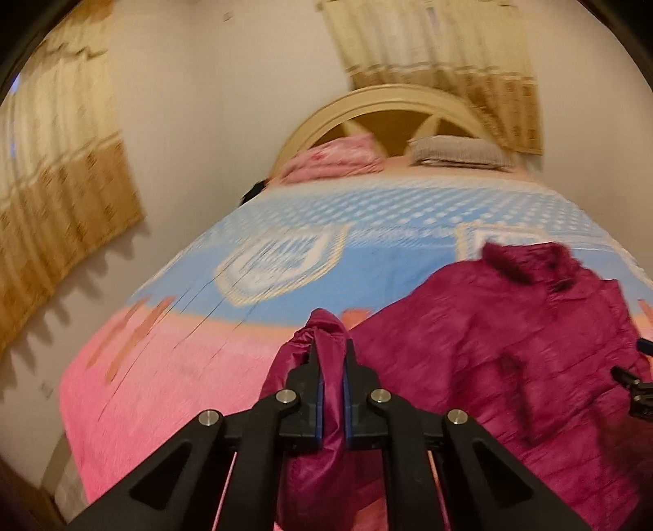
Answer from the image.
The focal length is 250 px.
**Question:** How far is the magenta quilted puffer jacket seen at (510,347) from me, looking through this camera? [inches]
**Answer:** 9.3

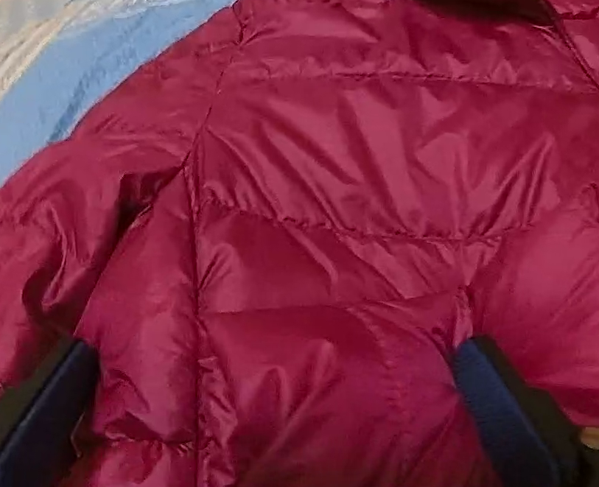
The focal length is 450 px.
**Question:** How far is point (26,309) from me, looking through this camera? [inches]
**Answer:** 4.2

